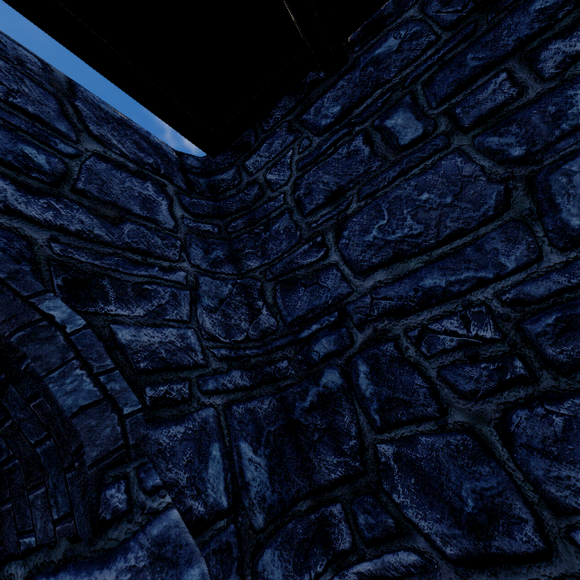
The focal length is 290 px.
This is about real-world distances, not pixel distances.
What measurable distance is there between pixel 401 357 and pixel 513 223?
3.90ft

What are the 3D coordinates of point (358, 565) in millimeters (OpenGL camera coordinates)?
(479, -1931, -2029)

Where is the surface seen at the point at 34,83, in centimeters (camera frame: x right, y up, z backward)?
(-183, 148, -208)

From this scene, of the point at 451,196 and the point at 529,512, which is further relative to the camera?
the point at 451,196

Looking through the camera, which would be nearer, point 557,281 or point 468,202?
point 557,281

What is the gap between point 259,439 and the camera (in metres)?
2.19

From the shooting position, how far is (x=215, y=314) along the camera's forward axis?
2475 millimetres

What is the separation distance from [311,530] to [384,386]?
3.75ft

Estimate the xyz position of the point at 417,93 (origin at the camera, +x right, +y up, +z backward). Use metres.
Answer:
(1.07, 1.64, -2.43)

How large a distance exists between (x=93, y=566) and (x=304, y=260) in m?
2.27

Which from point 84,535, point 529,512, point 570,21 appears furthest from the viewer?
point 570,21

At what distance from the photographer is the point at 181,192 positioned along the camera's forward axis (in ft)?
9.83

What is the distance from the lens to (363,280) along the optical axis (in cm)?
240

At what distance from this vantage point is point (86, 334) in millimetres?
1428

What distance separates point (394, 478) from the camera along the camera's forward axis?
6.77 feet

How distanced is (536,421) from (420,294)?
1.01 m

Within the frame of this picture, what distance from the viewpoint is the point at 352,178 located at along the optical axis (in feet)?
8.54

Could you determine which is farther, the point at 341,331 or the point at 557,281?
the point at 341,331

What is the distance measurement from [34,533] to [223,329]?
4.95 feet

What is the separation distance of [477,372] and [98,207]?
2.80 meters

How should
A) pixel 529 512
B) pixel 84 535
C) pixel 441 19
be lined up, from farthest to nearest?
1. pixel 441 19
2. pixel 529 512
3. pixel 84 535

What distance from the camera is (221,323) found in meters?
2.49

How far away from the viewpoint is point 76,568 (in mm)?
1129
